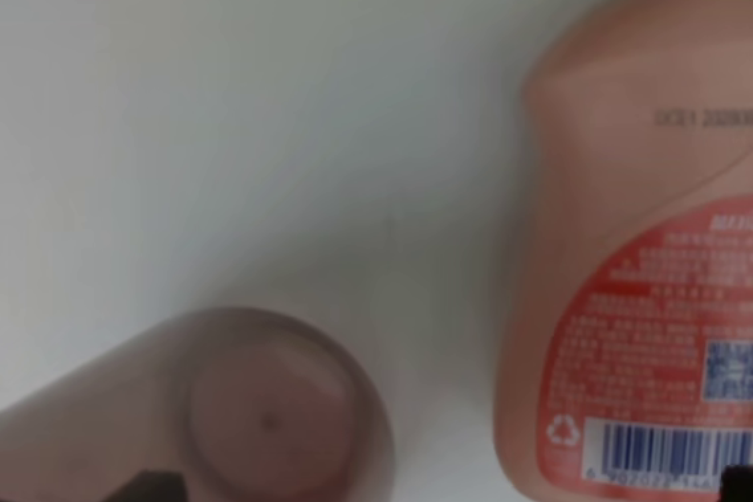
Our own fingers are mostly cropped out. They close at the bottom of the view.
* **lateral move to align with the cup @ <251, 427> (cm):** left: 4.4
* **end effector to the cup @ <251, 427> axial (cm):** 5.7
